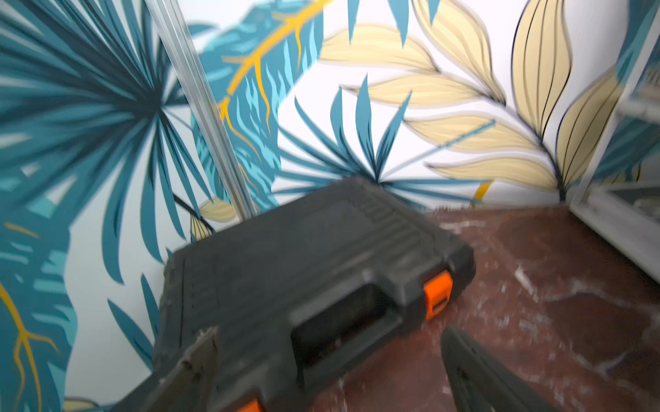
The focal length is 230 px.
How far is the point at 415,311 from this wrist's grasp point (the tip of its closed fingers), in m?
0.194

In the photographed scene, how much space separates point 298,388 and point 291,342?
36 mm

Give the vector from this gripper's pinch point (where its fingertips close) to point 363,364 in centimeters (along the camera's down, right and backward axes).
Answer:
(12.1, 3.9, -17.2)

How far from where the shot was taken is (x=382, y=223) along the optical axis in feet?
1.104

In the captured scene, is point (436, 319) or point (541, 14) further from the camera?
point (541, 14)

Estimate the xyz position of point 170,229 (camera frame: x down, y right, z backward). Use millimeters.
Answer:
(37, -261, -380)

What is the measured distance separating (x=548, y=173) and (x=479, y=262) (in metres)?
0.244

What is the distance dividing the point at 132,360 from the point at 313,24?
1.739ft

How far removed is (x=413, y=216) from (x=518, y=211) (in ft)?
0.799

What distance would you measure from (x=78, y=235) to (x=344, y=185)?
1.203ft

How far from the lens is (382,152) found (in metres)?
0.460

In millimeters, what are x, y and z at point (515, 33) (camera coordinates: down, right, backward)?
(-240, 275, -342)

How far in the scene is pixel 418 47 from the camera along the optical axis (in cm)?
36.7

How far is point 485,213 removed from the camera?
1.432 feet

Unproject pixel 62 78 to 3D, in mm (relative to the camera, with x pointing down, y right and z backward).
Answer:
(-132, -296, -256)

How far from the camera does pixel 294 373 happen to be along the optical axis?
204 mm

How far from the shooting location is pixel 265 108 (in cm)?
44.7

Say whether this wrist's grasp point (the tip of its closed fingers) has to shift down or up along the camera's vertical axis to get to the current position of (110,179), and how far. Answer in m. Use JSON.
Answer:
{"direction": "up", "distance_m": 0.081}

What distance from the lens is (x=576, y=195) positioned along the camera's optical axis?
384 mm

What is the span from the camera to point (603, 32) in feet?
1.076

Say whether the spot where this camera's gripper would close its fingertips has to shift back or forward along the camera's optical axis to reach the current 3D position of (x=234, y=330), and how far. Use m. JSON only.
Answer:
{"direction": "forward", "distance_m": 0.143}

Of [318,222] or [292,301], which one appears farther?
[318,222]

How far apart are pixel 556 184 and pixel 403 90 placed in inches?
13.40

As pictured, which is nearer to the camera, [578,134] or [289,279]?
[289,279]

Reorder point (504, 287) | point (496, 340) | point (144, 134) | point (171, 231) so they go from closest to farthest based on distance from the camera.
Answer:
point (496, 340) → point (504, 287) → point (144, 134) → point (171, 231)

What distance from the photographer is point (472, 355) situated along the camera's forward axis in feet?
0.248

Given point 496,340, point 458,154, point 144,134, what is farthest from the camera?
point 458,154
